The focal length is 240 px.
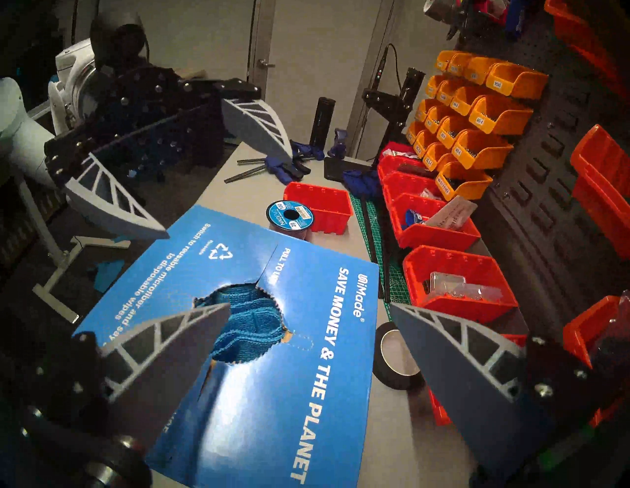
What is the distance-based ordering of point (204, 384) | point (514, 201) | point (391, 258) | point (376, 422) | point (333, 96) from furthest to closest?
1. point (333, 96)
2. point (391, 258)
3. point (514, 201)
4. point (376, 422)
5. point (204, 384)

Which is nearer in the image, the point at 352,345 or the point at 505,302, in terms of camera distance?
the point at 352,345

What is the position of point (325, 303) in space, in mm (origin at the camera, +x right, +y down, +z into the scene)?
(11, 45, 170)

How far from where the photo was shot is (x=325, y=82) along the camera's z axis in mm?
2038

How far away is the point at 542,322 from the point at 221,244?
44.2 cm

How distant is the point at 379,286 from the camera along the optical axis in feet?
1.638

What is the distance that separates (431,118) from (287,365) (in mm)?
722

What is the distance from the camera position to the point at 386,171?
64.9 cm

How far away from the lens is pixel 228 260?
179 millimetres

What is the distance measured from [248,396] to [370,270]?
131mm

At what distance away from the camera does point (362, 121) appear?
223.5 cm

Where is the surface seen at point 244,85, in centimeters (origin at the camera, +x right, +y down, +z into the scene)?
(-4.8, -11.4, 16.3)

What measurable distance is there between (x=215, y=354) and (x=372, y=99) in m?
0.743

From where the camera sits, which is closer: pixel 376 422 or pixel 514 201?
pixel 376 422

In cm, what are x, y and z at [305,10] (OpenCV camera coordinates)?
(-4.2, -187.6, 164.5)

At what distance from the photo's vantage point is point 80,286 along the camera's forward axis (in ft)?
3.906

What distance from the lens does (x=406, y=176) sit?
56.4 centimetres

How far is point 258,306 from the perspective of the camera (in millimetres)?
172

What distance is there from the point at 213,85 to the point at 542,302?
1.596ft

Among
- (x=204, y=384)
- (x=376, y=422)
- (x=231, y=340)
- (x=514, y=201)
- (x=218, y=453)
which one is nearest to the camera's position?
(x=218, y=453)

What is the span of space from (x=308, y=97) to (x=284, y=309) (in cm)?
241.8

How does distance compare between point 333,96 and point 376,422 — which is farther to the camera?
point 333,96

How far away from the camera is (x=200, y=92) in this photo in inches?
6.28
